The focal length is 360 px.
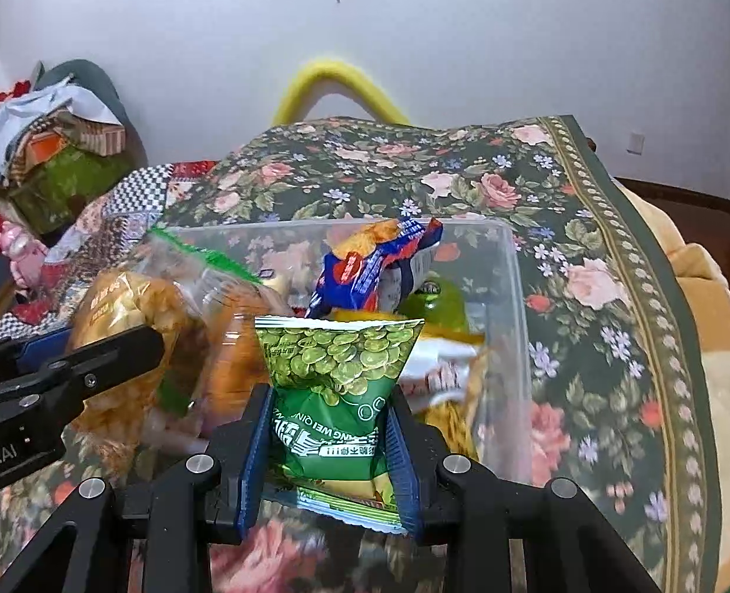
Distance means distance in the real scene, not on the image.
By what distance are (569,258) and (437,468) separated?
0.865ft

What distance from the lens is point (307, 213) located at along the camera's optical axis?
0.342m

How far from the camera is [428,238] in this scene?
0.652ft

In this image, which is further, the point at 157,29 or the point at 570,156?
the point at 157,29

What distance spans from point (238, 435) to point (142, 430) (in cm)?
8.0

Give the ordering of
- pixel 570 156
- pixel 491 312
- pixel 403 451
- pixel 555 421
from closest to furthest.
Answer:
pixel 403 451, pixel 555 421, pixel 491 312, pixel 570 156

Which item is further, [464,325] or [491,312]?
[491,312]

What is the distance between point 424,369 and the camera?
0.146 meters

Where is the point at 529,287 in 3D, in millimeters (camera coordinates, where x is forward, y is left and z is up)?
(265, -129, 8)

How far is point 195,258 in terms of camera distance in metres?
0.184

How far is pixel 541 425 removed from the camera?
188 millimetres

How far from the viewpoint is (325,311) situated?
179 mm

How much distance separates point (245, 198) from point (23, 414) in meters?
0.349

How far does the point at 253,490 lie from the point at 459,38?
134.1 centimetres

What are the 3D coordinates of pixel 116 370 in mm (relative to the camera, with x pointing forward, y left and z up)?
(107, 89, -26)

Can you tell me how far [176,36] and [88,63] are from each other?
0.464m

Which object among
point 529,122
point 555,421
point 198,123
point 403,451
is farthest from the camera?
point 198,123

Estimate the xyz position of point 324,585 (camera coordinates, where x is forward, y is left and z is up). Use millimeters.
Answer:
(140, 16, -145)

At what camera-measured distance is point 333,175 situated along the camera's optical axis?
422 millimetres

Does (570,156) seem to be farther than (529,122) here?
No

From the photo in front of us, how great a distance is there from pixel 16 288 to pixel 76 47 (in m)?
1.164

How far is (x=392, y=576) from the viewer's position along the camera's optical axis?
14.2cm

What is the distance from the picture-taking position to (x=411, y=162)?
48.1 cm
